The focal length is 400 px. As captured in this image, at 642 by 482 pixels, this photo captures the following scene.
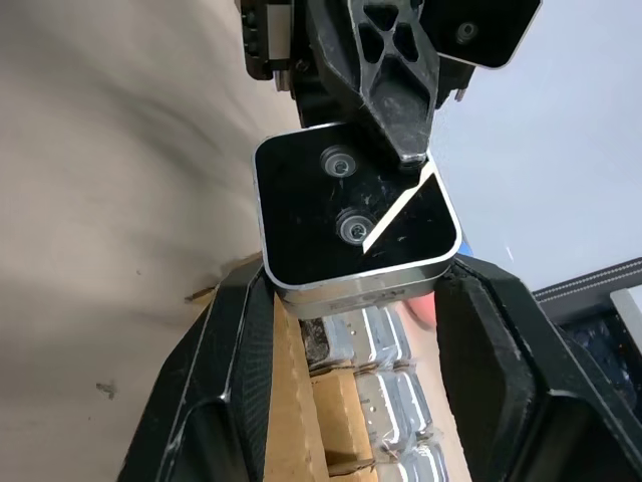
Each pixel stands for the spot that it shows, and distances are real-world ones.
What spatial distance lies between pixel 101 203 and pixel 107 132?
0.136 ft

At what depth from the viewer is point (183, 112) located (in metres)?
0.244

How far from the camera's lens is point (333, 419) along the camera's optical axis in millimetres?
213

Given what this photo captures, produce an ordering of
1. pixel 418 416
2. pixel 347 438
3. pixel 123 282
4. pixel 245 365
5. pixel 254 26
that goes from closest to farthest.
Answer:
pixel 245 365, pixel 254 26, pixel 123 282, pixel 347 438, pixel 418 416

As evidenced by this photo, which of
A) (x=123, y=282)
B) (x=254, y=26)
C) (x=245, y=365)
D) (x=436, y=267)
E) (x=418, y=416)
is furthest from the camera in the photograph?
(x=418, y=416)

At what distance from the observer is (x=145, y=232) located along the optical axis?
18.2 centimetres

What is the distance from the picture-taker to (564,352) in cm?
6.1

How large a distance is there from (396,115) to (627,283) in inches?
34.76

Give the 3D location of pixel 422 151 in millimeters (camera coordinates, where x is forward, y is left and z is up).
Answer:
(90, -24, 20)

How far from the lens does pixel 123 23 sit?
9.12 inches

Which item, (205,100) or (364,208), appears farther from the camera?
(205,100)

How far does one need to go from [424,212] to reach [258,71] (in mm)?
94

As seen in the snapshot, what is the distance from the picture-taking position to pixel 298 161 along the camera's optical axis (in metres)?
0.099

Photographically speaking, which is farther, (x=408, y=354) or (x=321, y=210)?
(x=408, y=354)

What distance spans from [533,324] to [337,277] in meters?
0.039

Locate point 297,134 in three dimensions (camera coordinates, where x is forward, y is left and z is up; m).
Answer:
(0.102, 0.005, 0.027)

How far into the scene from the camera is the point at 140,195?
18.9cm

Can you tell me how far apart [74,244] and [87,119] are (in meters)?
0.065

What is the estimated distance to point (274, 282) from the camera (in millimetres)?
86

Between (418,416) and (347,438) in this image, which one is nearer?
(347,438)

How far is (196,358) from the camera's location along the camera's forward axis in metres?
0.064

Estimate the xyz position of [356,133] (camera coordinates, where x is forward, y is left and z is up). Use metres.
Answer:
(0.099, -0.010, 0.027)

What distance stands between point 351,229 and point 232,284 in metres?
0.029
